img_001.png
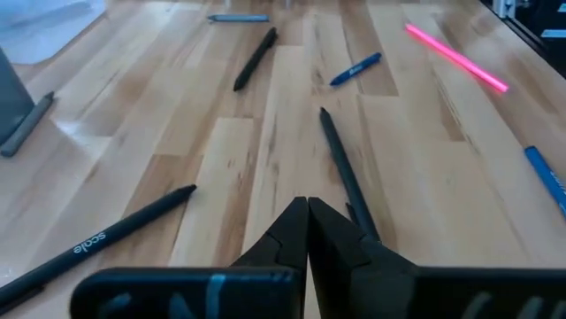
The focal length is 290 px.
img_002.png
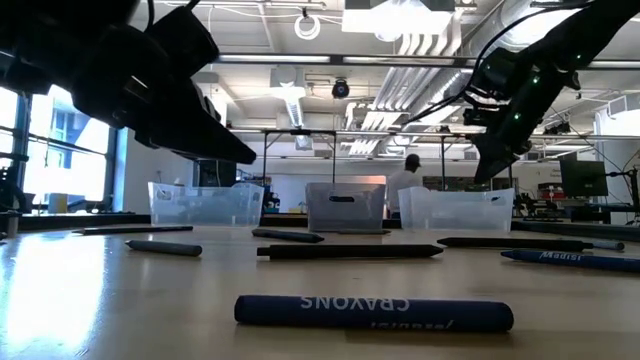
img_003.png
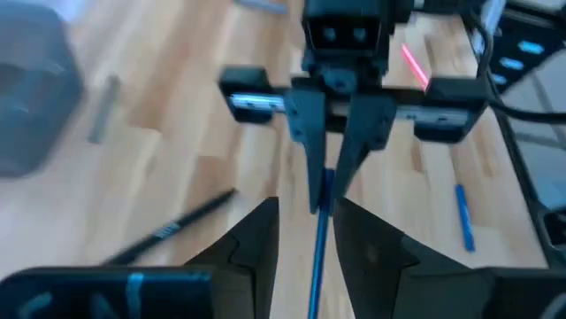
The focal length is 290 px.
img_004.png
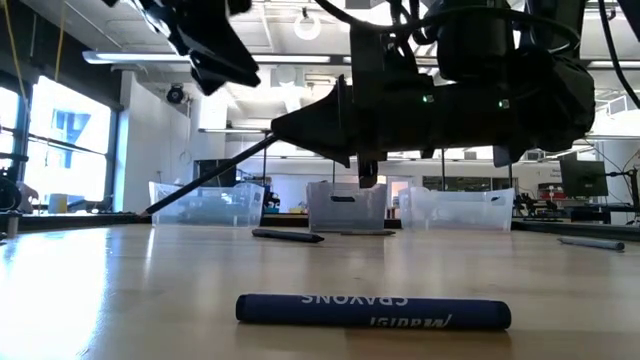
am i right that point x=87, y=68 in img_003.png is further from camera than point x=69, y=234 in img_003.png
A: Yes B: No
A
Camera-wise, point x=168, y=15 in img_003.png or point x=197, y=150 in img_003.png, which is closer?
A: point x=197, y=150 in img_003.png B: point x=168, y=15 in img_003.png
A
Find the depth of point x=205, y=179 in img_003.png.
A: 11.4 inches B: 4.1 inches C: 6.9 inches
A
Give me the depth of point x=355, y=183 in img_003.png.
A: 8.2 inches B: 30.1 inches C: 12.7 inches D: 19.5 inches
C
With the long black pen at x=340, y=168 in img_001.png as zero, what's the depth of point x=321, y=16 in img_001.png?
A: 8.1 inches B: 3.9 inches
A
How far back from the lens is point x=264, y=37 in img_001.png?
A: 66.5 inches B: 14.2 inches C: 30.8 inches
B
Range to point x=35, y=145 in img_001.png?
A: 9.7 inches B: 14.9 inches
A
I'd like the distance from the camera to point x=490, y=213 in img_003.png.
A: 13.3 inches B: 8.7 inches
A
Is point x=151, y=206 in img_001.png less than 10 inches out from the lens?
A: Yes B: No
A
